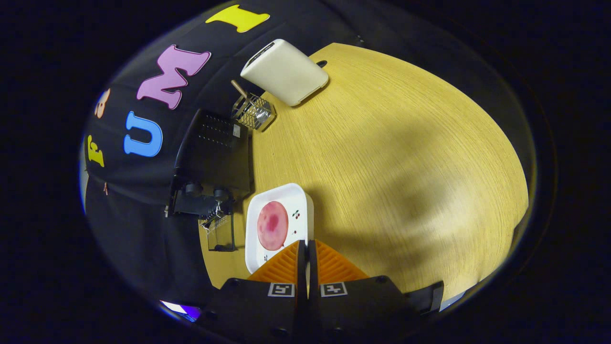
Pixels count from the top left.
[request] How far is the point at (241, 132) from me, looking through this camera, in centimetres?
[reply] Somewhere near 40.0 cm.
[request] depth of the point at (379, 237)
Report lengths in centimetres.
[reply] I'd estimate 17.2 cm.
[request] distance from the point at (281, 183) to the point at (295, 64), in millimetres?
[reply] About 276 mm.
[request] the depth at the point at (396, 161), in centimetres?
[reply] Looks like 18.1 cm.
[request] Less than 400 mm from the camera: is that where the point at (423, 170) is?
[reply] Yep
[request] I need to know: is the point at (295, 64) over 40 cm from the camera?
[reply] Nope
